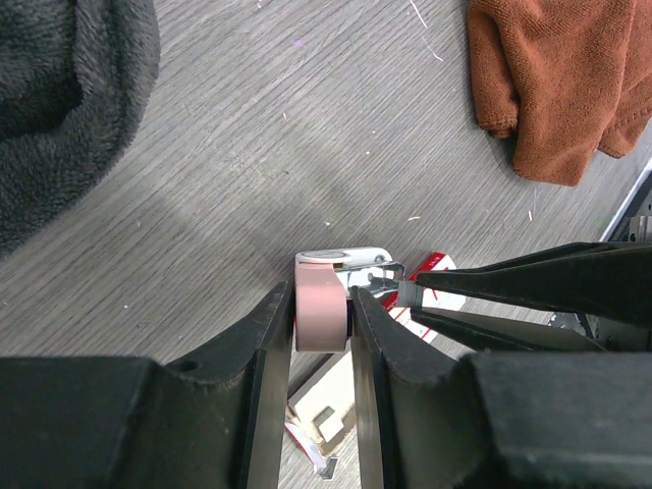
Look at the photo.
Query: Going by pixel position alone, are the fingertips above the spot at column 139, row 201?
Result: no
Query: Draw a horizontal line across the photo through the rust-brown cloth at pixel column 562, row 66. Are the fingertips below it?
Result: yes
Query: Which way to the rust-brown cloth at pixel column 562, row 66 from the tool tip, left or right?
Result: right
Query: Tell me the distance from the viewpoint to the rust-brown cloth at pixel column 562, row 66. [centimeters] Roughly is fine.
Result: 24 cm
